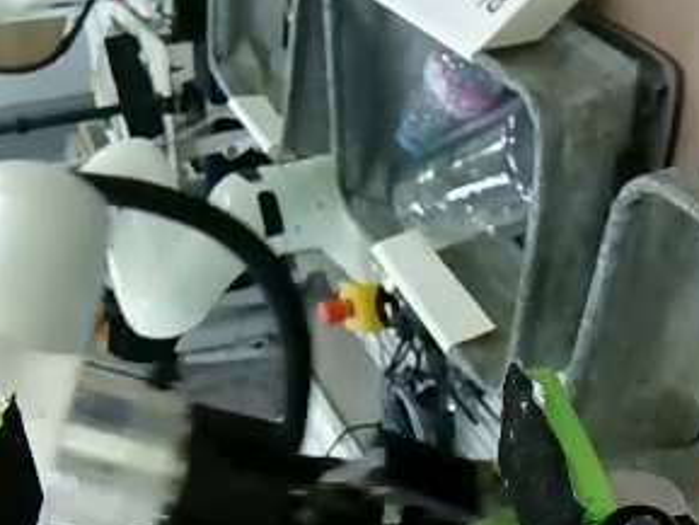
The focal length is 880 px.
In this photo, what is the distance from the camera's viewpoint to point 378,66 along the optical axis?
0.703m

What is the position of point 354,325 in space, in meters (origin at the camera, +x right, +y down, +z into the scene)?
(0.008, 0.091, 1.272)

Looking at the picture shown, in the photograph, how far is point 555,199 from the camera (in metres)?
0.472

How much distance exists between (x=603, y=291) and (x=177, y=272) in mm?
655

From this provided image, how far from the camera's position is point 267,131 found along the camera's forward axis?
2.770ft

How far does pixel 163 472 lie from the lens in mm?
382

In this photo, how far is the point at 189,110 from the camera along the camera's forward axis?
80.21 inches

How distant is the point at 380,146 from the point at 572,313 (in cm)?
26.9

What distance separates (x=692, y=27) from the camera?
0.457 meters

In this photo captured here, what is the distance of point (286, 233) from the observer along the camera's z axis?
1055 millimetres

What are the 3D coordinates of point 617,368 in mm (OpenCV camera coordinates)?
(153, 61, 485)

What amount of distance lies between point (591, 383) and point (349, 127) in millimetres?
335

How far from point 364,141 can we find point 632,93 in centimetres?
30.5

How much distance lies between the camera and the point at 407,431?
48.43 inches

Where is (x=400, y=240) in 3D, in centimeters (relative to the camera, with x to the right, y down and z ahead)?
(4.1, -1.7, 70.9)

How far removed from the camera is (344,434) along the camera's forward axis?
4.214 feet
